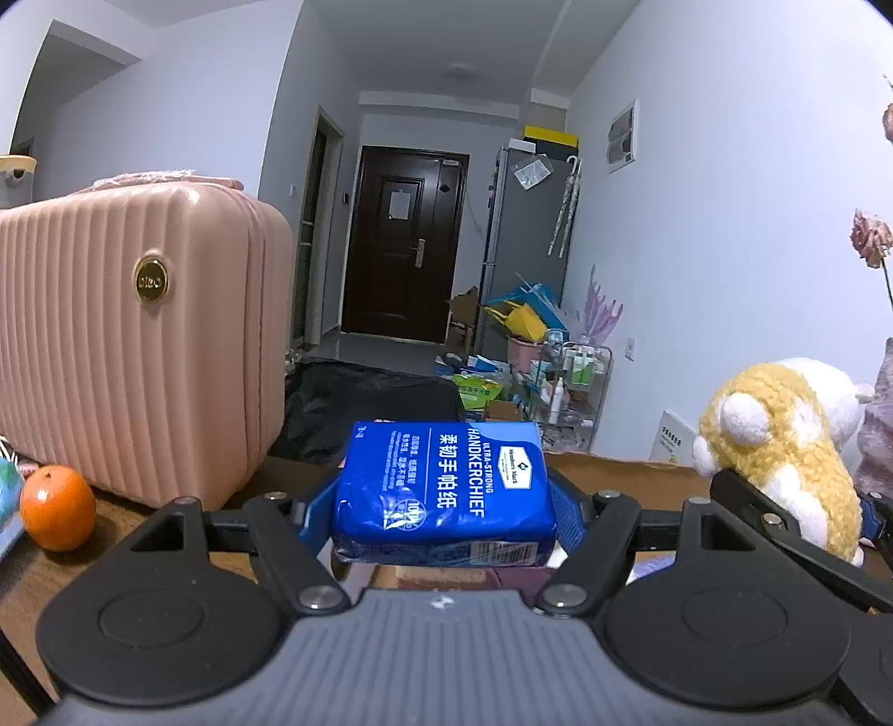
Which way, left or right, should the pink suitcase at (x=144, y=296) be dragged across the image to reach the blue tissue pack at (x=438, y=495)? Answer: Right.
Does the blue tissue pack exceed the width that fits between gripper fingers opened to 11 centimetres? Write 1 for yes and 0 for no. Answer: 0
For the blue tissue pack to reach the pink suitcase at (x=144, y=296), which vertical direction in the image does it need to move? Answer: Up.
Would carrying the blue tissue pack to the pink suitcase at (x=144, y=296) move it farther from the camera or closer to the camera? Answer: Farther.
